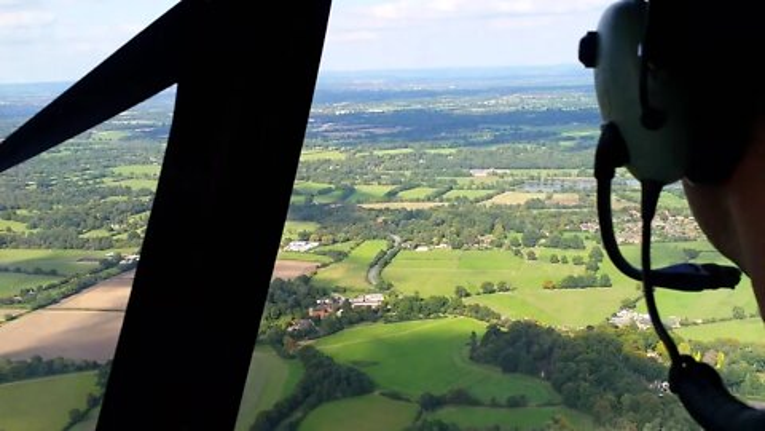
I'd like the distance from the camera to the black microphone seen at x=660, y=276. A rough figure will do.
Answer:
45 inches
